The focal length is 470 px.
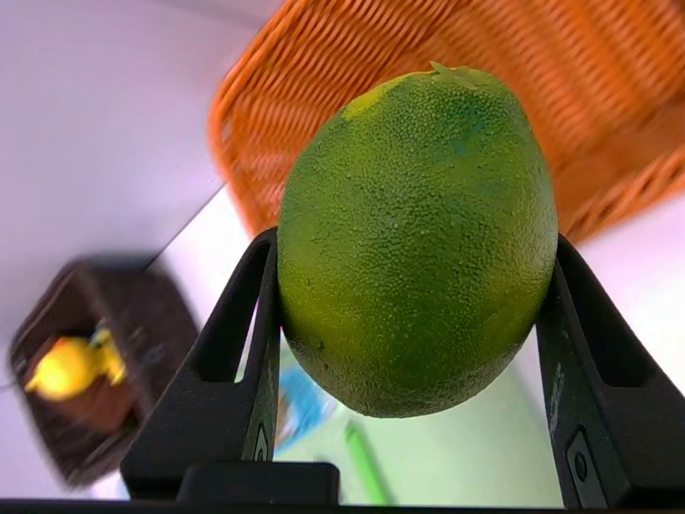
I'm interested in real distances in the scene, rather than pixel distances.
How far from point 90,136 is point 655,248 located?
0.36m

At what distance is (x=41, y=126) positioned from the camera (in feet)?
0.96

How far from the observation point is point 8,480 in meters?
0.73

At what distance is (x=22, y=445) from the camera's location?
763 millimetres

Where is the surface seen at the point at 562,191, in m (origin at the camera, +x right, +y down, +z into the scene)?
(0.115, -0.034, 0.238)

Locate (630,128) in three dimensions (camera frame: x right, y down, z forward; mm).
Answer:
(155, -69, 242)

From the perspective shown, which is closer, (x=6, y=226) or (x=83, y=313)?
(x=6, y=226)

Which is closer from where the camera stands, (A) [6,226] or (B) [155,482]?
(B) [155,482]

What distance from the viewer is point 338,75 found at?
32.7 cm

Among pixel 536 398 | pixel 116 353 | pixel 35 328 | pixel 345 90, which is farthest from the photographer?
pixel 35 328

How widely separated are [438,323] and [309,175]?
1.71 inches

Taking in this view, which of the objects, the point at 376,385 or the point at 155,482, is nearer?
the point at 155,482

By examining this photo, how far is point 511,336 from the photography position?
4.05 inches

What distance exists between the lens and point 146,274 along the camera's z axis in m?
0.51

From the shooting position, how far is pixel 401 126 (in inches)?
3.70

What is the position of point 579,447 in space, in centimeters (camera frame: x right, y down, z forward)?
(4.7, 3.7, 8.8)

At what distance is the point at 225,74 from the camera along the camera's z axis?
0.33 metres

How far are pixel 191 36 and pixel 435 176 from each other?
252 millimetres

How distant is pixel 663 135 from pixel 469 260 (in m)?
0.17

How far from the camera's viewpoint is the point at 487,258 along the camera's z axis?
9.2 centimetres

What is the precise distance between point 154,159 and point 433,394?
0.34 m

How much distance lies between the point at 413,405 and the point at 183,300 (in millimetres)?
467

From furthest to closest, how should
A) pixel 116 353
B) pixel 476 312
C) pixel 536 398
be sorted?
1. pixel 116 353
2. pixel 536 398
3. pixel 476 312
